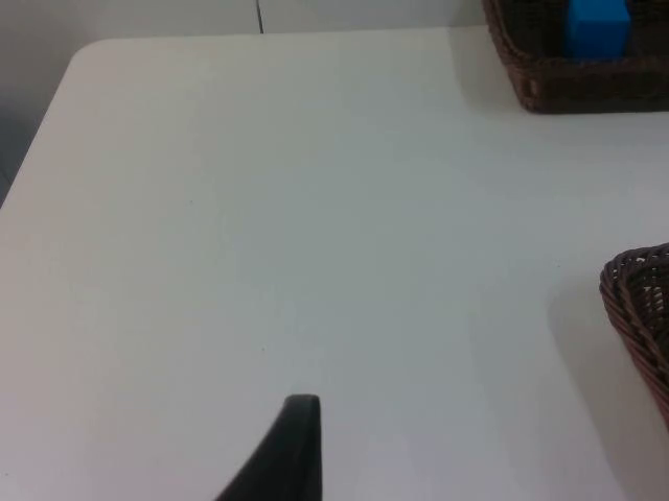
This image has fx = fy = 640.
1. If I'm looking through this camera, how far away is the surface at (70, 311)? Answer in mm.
501
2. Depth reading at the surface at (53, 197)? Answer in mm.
587
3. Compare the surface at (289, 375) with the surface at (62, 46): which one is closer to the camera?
surface at (289, 375)
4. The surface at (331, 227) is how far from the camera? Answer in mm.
550
